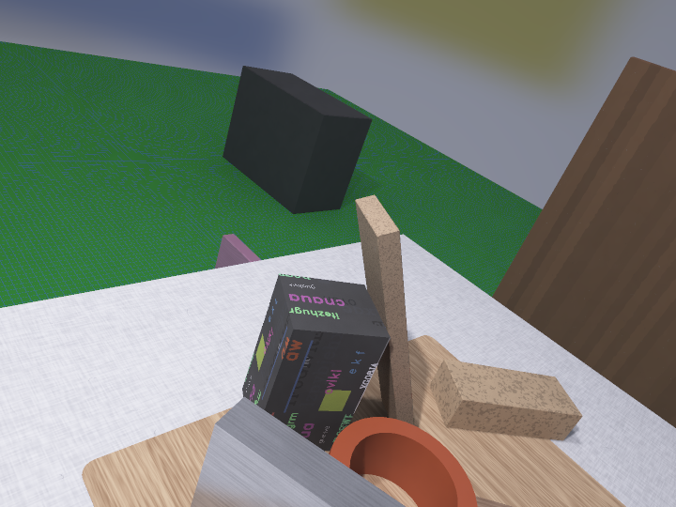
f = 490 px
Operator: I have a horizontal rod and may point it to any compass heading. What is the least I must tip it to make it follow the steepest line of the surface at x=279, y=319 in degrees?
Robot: 90
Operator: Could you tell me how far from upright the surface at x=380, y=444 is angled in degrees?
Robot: 0
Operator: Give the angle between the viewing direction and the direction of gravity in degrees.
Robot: 63
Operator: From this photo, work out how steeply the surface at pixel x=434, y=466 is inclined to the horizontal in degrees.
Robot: 90
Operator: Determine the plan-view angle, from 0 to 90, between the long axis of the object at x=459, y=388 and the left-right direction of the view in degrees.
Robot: 8
